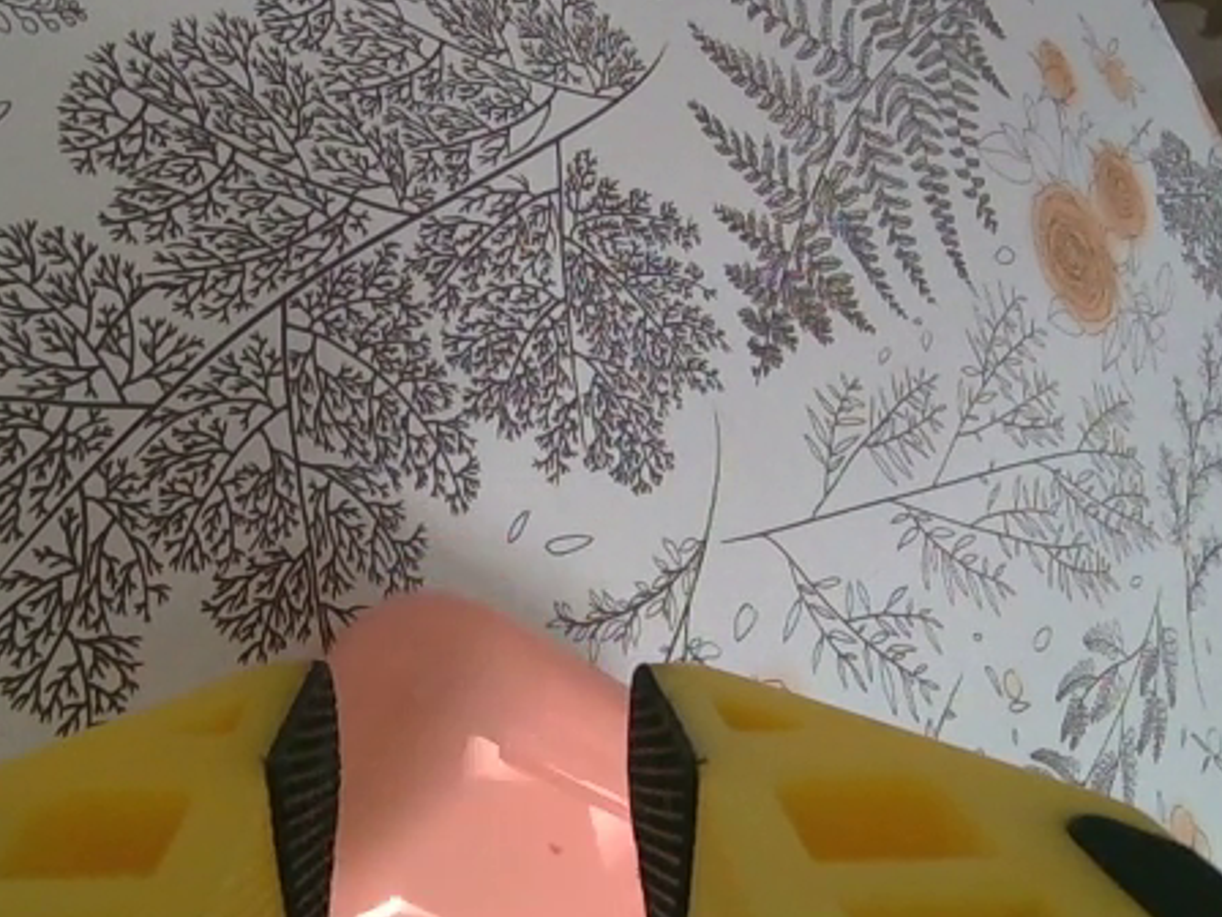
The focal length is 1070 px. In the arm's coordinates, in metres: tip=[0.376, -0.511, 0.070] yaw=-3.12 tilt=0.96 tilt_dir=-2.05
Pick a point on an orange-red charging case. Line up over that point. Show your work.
Orange-red charging case: pixel (470, 787)
Going straight down, the gripper lands at: (329, 714)
Gap right in the picture ≈ 0.014 m
Gap up in the picture ≈ -0.007 m
Picture right, in the arm's axes = (cos(yaw), sin(yaw)) = (cos(-3.12), sin(-3.12)) = (-1.000, -0.022)
Picture up, in the arm's axes = (-sin(yaw), cos(yaw)) = (0.022, -1.000)
Move = gap right * picture right + gap up * picture up = 0.014 * (-1.000, -0.022) + (-0.007) * (0.022, -1.000) = (-0.014, 0.007) m
Goal = tip + move = (0.376, -0.511) + (-0.014, 0.007) = (0.362, -0.504) m
Length of the move = sqrt((-0.014)^2 + 0.007^2) = 0.016 m
Already lined up (within 0.02 m)? 0.016 < 0.02, so yes
